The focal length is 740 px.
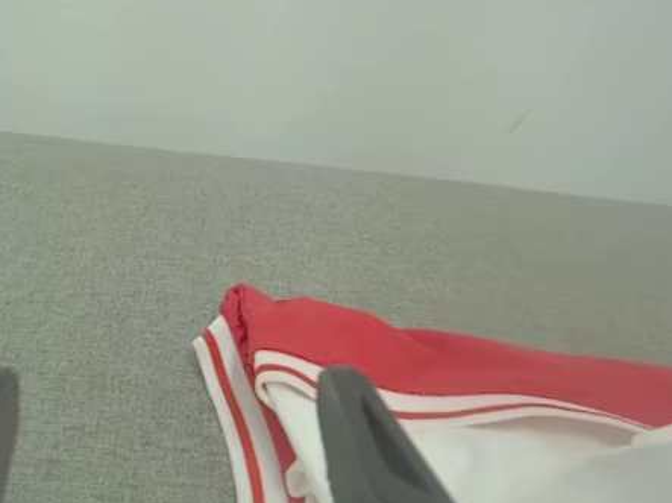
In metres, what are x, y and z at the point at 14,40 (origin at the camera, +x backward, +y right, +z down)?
(-0.571, -0.252, -0.171)

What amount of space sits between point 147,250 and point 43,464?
0.132m

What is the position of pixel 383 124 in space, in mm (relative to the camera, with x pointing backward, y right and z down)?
(-660, 35, -103)

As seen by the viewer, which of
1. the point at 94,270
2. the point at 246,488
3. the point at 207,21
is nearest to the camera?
the point at 246,488

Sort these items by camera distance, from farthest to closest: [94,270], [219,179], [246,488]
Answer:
[219,179] > [94,270] > [246,488]

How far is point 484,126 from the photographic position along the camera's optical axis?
26.65 inches

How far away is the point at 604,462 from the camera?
0.737ft

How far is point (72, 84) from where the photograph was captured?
0.594 metres

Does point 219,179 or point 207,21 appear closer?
point 219,179

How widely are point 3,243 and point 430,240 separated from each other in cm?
20.4

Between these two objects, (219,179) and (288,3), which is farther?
(288,3)

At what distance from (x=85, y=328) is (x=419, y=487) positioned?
19.8 centimetres

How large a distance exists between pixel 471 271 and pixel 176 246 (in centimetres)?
13.4

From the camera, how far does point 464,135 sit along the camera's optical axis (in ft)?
2.221

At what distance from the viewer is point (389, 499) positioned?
0.083m

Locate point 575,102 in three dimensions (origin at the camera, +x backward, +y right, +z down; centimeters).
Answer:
(-68.1, 18.8, -11.8)

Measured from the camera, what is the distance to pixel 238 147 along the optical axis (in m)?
0.642

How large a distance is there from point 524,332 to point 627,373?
1.78 inches

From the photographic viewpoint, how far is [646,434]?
231mm

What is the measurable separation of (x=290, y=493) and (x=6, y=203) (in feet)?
0.703

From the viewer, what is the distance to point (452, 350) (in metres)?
0.276

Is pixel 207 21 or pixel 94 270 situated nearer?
pixel 94 270

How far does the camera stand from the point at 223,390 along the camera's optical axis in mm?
242
